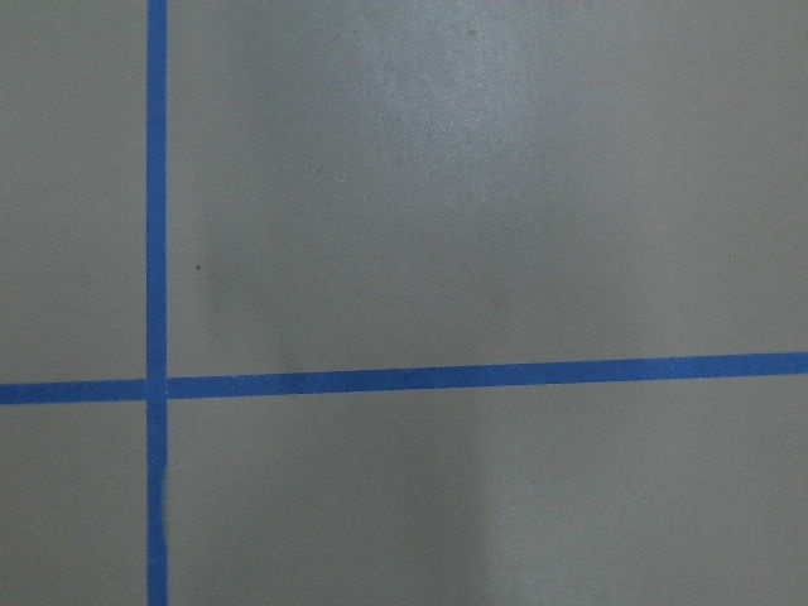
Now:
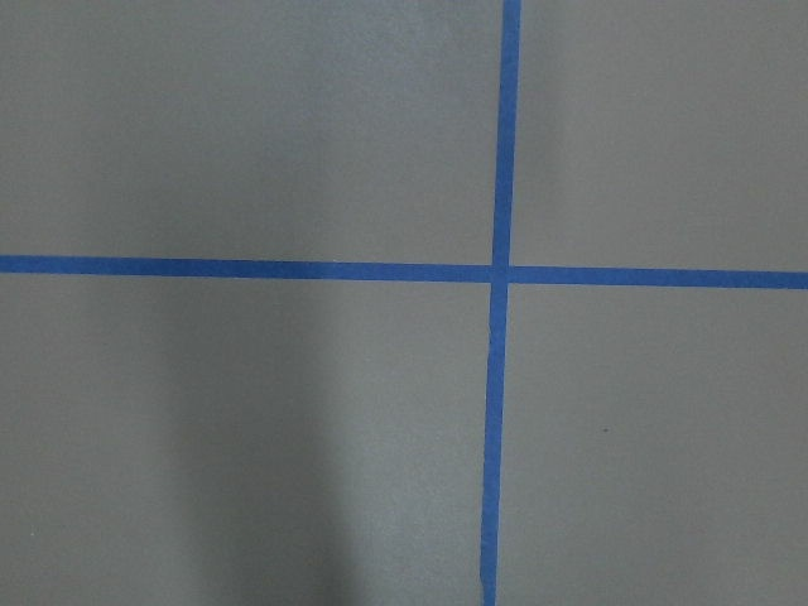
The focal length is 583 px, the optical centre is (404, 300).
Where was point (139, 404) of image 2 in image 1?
[576, 544]
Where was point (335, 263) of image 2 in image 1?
[807, 353]
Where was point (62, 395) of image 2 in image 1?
[481, 537]
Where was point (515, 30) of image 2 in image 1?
out of view
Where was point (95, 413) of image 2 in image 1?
[522, 558]
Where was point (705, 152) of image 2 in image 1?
out of view
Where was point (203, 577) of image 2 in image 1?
out of view
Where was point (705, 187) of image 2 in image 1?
out of view
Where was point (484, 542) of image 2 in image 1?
out of view
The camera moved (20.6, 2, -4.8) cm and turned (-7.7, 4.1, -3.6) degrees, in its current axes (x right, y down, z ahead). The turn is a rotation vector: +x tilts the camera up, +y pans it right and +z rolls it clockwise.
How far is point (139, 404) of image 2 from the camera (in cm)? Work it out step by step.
Match in image 1: (576, 544)
Lens distortion: small
Without the rotation = (576, 544) rotated by (7.7, -4.1, 3.6) degrees = (513, 461)
Parallax in x = 513 - 139 = 374 px
Pixels from centre = 513 - 404 = 109 px
Depth = (focal length * move right - pixels from centre * move ahead) / parallax = (583 * 20.6 - 109 * (-4.8)) / 374 = (12009.8 - (-523.2)) / 374 = 12533 / 374 = 33.5 cm
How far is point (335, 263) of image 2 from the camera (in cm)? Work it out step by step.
Match in image 1: (807, 353)
Lens distortion: small
Without the rotation = (807, 353) rotated by (7.7, -4.1, 3.6) degrees = (745, 297)
Parallax in x = 745 - 335 = 410 px
Pixels from centre = 745 - 404 = 341 px
Depth = (focal length * move right - pixels from centre * move ahead) / parallax = (583 * 20.6 - 341 * (-4.8)) / 410 = (12009.8 - (-1636.8)) / 410 = 13646.6 / 410 = 33.3 cm
